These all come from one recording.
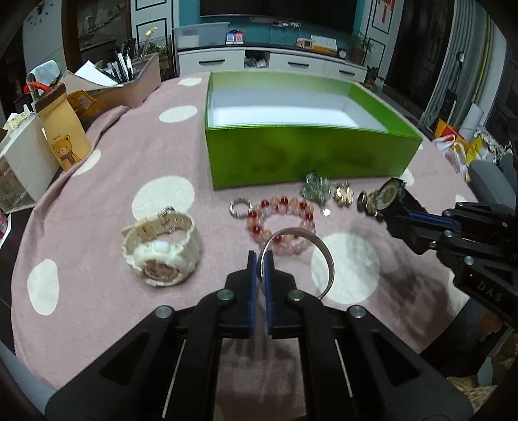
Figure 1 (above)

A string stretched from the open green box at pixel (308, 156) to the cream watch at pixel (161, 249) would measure 15.5 cm.
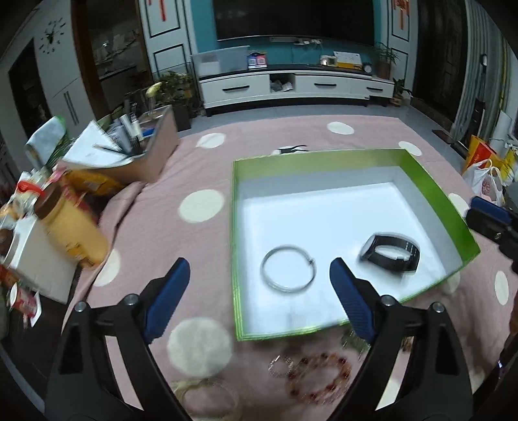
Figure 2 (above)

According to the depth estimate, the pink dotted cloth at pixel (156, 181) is 35.5 cm from the camera.
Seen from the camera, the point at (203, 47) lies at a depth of 140.8 cm.
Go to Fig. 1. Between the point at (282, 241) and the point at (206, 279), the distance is 7.1 cm.
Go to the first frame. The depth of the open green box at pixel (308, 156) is 18.9 cm.
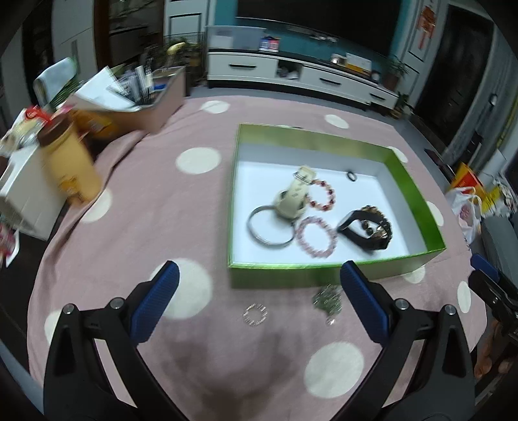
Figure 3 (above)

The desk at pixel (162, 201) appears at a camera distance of 25.4 cm.
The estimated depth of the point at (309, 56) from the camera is 159.0 cm.
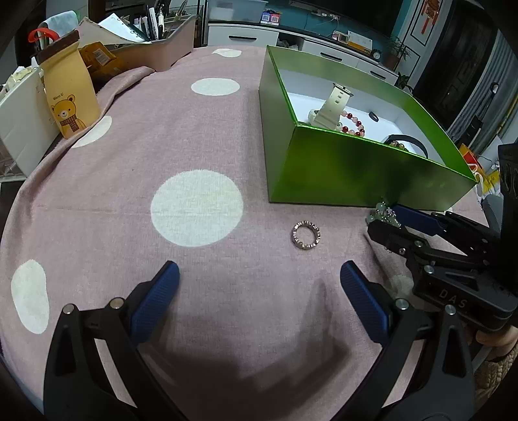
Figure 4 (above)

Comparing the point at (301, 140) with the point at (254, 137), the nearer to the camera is the point at (301, 140).
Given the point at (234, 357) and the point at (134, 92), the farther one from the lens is the point at (134, 92).
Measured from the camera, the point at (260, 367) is 9.2 cm away.
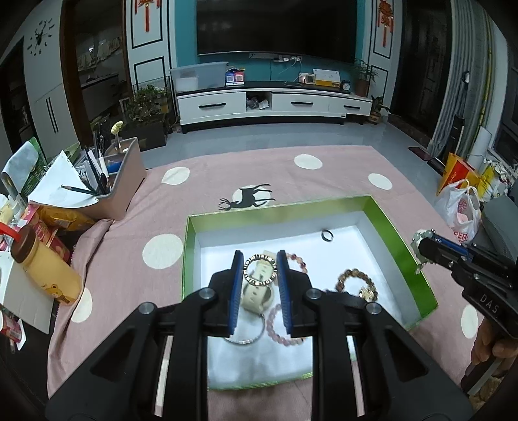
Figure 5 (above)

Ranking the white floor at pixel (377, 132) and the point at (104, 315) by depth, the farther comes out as the white floor at pixel (377, 132).
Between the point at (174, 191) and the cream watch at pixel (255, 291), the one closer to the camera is the cream watch at pixel (255, 291).
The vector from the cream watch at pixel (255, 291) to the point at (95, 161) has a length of 38.2 cm.
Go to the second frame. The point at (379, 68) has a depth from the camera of 155.5 cm.
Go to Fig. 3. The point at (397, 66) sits 145.3 cm from the camera.
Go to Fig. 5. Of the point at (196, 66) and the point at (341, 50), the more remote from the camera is the point at (341, 50).
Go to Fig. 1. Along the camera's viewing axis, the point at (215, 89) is 29.3 cm out.
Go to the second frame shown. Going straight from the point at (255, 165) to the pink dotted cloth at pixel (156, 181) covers 22.4 cm.
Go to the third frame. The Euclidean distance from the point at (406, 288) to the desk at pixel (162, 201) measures 37.2 cm.
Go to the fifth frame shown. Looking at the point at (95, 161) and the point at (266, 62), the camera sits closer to the point at (95, 161).
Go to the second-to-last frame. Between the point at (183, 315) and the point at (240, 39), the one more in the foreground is the point at (183, 315).
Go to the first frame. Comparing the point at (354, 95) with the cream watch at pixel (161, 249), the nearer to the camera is the cream watch at pixel (161, 249).
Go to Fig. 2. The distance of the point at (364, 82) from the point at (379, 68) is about 44.6 cm.
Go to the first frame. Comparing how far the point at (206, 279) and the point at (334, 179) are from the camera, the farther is the point at (334, 179).
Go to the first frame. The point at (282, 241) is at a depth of 16.8 cm.
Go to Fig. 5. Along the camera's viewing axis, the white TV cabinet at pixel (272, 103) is 165.2 cm out.
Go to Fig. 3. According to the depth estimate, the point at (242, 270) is 14.5 cm from the camera.
